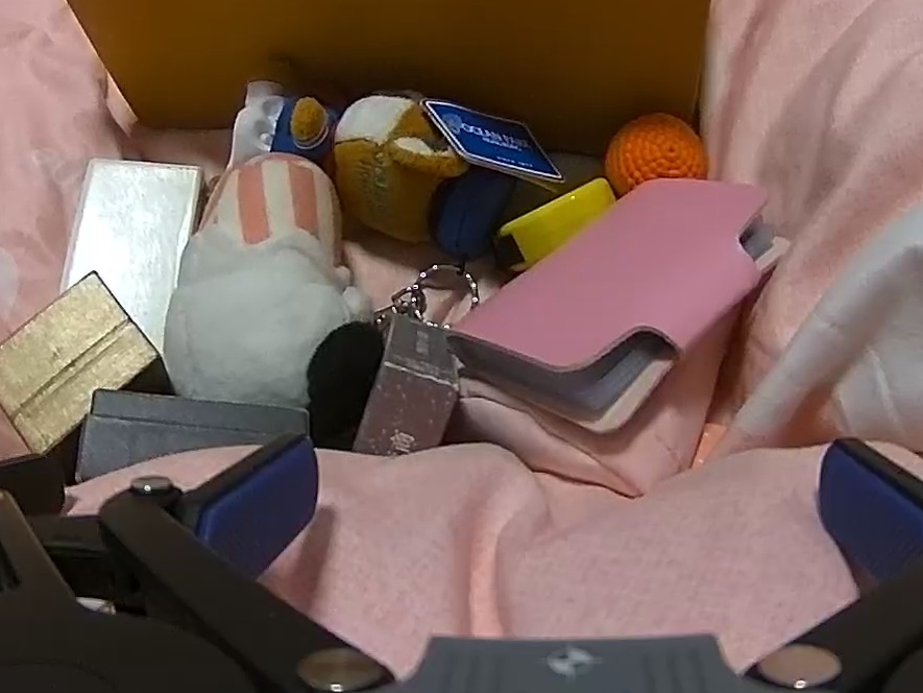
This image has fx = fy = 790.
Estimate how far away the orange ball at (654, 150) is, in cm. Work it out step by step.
Real size: about 4.3 cm
Opposite edges: (603, 162), (701, 140)
Size in pixels = sqrt((701 - 603)^2 + (162 - 140)^2) = 100 px
Distance = focal length * real size / size in pixels = 790 * 4.3 / 100 = 34.0 cm
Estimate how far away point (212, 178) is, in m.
0.366
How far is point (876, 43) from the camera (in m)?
0.273
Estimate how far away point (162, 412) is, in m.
0.231
